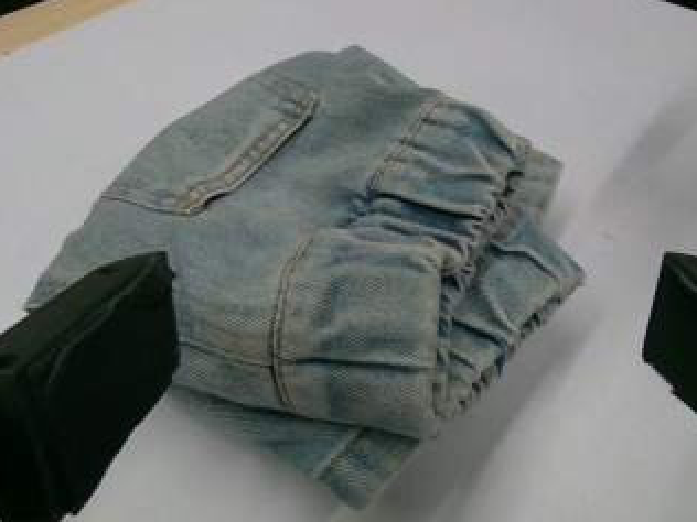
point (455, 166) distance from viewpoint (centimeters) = 17.6
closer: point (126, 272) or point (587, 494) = point (126, 272)
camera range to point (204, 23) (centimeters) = 35.8
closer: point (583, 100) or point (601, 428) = point (601, 428)
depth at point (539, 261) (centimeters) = 17.1
